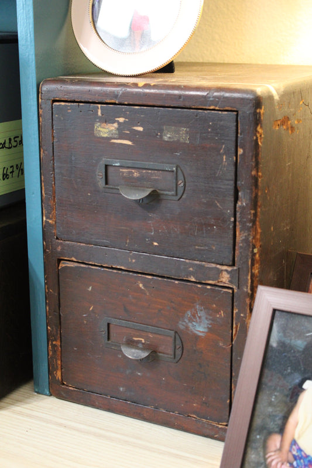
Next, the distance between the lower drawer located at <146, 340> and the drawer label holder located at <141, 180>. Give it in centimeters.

16 centimeters

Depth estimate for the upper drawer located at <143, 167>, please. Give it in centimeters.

82 centimeters

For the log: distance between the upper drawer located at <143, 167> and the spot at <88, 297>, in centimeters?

15 centimeters

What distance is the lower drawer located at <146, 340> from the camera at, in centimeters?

87 centimeters

